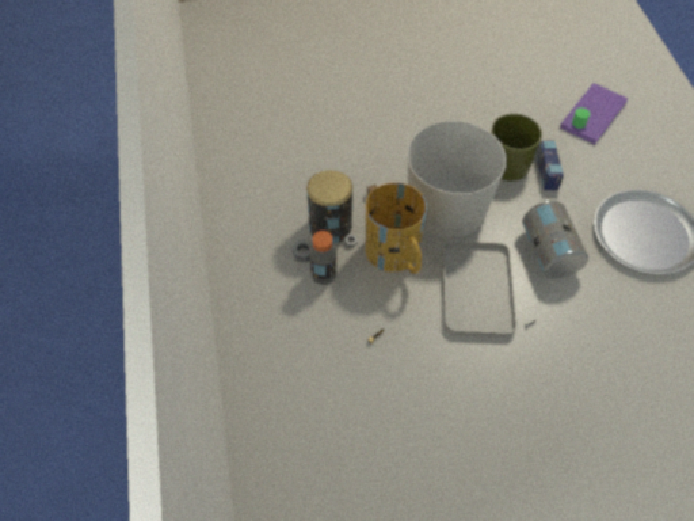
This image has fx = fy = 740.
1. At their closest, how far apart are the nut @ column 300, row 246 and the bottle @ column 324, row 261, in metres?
Around 0.014 m
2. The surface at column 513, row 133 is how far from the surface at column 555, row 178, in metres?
Around 0.117 m
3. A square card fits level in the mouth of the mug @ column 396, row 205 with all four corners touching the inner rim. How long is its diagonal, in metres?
Around 0.092 m
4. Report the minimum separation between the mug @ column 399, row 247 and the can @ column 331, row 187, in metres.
Around 0.029 m
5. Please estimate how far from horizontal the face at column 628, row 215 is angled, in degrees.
Around 0 deg
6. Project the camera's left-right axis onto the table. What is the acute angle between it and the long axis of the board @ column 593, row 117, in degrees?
Around 53 deg
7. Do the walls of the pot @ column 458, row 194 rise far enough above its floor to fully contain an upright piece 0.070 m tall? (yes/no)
Yes
